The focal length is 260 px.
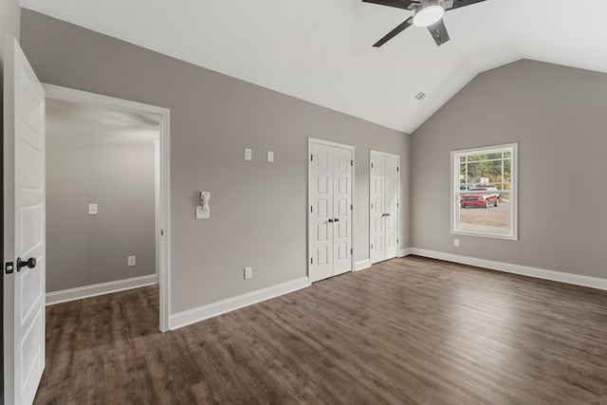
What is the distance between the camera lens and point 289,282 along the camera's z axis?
3584mm

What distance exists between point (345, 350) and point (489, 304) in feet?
6.88

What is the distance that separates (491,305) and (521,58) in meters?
4.01

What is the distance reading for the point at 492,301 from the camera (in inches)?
127

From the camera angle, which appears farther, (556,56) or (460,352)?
(556,56)

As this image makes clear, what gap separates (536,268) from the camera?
4.20 meters

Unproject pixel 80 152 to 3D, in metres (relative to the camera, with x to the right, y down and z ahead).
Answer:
(-2.93, -0.66, 3.37)

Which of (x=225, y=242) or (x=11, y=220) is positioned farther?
(x=225, y=242)

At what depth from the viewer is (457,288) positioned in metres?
3.64

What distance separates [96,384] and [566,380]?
332 centimetres

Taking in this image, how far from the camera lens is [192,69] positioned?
2740mm

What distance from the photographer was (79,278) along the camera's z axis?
332 cm

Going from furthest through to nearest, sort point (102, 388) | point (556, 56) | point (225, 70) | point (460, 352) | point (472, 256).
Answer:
point (472, 256)
point (556, 56)
point (225, 70)
point (460, 352)
point (102, 388)

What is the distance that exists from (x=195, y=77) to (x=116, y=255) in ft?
8.85

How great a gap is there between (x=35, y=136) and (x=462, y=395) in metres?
3.31

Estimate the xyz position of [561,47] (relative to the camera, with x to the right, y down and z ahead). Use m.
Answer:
(3.40, -2.04, 3.39)

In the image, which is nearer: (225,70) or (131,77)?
(131,77)

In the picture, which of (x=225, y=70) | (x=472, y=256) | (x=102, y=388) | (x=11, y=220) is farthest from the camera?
(x=472, y=256)

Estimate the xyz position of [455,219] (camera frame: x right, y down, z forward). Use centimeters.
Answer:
(304, 34, 513)

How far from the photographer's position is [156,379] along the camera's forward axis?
1.86 metres

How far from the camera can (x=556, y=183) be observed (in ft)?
13.1

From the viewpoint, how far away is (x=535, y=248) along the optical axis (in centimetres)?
421

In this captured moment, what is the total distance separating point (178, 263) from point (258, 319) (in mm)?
1033
